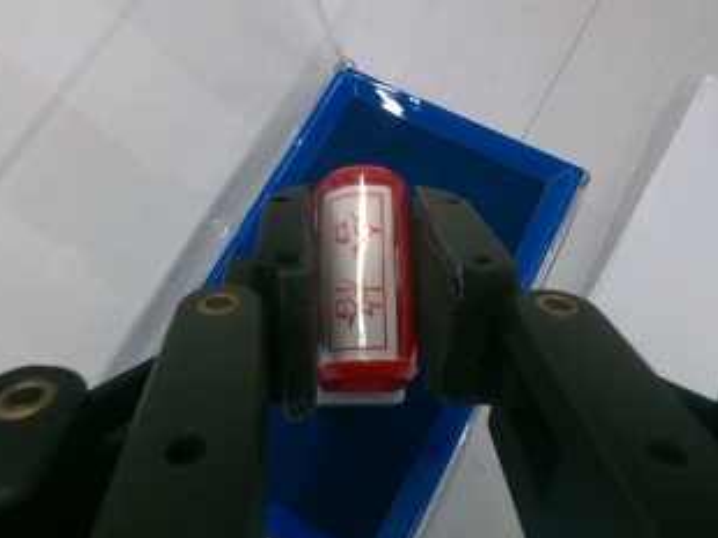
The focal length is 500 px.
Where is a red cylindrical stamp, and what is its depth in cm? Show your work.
Location: (364, 309)
Edge pixels: (361, 165), (367, 390)
Apparent size = √((367 - 361)² + (390 - 165)²) = 225 px
Physical size ≈ 4.8 cm
Depth = focal length · physical size / apparent size = 500 · 4.8 / 225 = 10.7 cm
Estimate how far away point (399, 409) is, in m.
0.13
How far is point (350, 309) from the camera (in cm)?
10.2
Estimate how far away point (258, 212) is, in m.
0.15
